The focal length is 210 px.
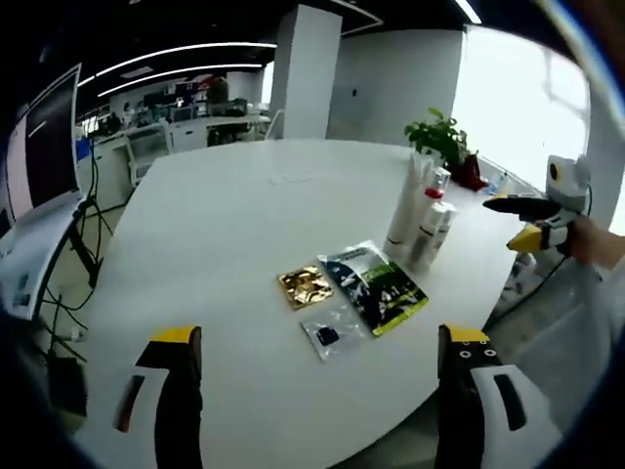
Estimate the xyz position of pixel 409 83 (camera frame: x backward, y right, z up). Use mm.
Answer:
(-2057, 1268, 2050)

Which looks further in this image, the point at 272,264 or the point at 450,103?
the point at 450,103

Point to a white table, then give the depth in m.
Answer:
(234, 225), 0.386 m

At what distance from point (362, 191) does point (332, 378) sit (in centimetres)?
50.9

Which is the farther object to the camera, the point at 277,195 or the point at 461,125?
the point at 461,125

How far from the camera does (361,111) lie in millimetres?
2880

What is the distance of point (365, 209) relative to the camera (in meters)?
0.496

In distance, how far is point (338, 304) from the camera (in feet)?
0.877

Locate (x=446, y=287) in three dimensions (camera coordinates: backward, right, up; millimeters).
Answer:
(-303, 229, -95)

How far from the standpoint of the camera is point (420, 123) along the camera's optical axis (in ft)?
2.859

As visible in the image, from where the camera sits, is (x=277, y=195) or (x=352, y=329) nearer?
(x=352, y=329)

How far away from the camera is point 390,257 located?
1.152ft

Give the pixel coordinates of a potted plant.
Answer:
(441, 137)

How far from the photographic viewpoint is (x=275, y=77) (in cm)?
237.7

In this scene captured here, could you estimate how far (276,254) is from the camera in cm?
33.4

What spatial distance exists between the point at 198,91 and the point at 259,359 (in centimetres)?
507.0

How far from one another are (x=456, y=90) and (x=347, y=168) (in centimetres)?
229.5

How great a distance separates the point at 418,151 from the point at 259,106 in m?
4.548

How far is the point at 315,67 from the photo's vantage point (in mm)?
2198
